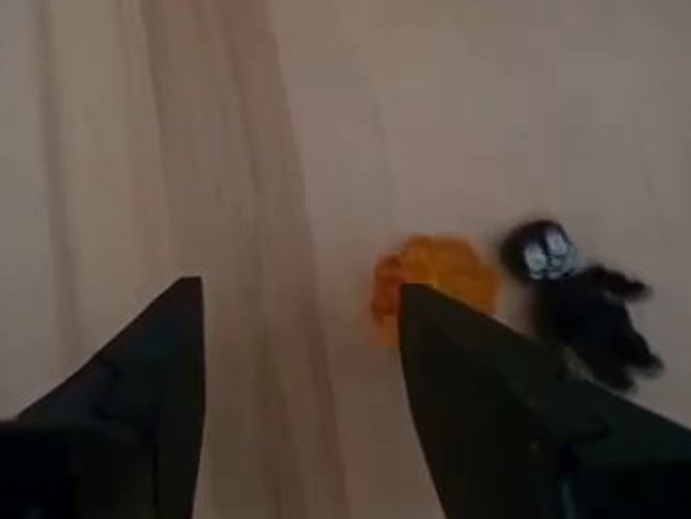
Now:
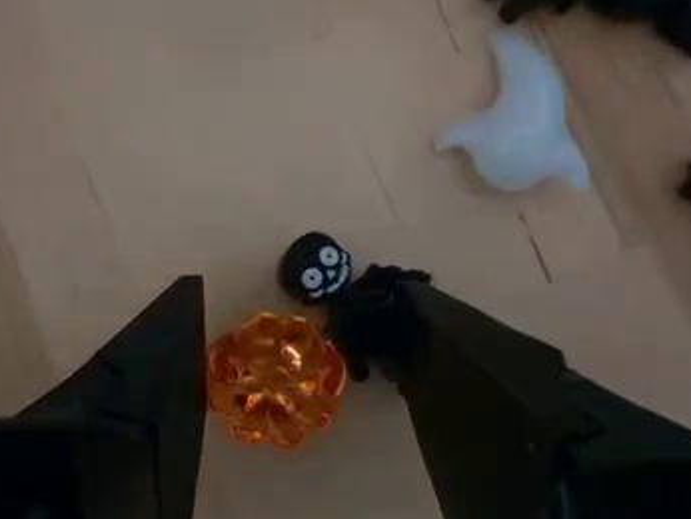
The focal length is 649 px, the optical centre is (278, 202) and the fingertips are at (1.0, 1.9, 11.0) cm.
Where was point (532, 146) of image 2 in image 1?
out of view
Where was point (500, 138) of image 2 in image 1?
out of view
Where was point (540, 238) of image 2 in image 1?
out of view
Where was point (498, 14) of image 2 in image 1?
out of view
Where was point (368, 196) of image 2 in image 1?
[633, 193]
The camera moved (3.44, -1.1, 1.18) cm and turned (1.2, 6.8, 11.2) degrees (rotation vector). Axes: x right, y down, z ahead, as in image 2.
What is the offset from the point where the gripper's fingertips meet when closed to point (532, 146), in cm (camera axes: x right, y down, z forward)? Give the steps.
Same point in image 1: out of view, so can't triangulate
Depth ≈ 11.2 cm
Right of the camera = (x - centre x) * depth / focal length = (532 - 278) * 11.2 / 649 = 4.4 cm
Down from the camera = (y - centre y) * depth / focal length = (146 - 202) * 11.2 / 649 = -1.0 cm
From the fingertips = (right, down, depth) - fingertips = (4.4, -1.0, 11.2) - (1.0, 1.9, 11.0) = (3.4, -2.9, 0.2) cm
Would closing now pinch that exact spot? no
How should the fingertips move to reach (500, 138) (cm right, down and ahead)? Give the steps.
Same point in image 1: out of view, so can't triangulate
Depth ≈ 11.1 cm
Right of the camera = (x - centre x) * depth / focal length = (500 - 278) * 11.1 / 649 = 3.8 cm
Down from the camera = (y - centre y) * depth / focal length = (138 - 202) * 11.1 / 649 = -1.1 cm
From the fingertips = (right, down, depth) - fingertips = (3.8, -1.1, 11.1) - (1.0, 1.9, 11.0) = (2.8, -3.0, 0.1) cm
Would closing now pinch that exact spot? no
